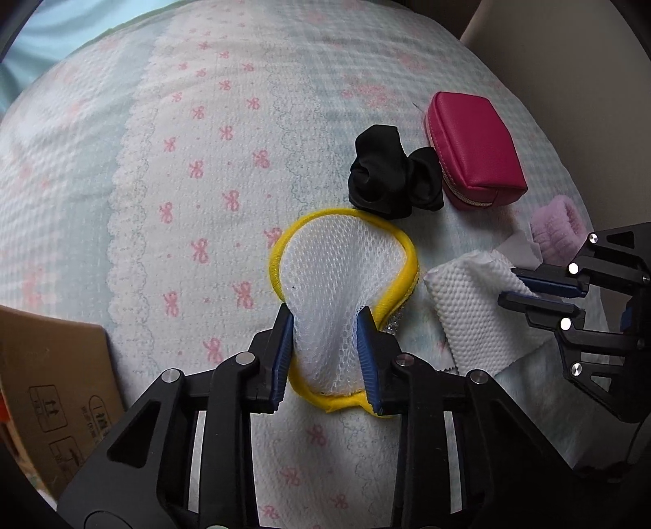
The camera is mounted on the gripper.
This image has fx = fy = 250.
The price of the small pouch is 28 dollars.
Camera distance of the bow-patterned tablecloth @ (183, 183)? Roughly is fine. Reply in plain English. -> Depth: 15 cm.
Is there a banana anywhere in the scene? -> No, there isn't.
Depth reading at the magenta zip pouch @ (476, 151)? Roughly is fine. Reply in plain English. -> About 15 cm.
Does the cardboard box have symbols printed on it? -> Yes, there are dark symbols printed on its side.
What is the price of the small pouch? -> The small pouch costs 28 dollars.
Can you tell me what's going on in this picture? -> Black gripper jaws are positioned around a white mesh item with yellow edging on a patterned cloth, with a few small soft items, a pouch and a cardboard box nearby.
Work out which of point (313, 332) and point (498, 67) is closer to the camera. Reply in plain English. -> Point (313, 332) is in front.
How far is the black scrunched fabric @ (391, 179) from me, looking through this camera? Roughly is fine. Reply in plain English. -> Maybe 13 cm.
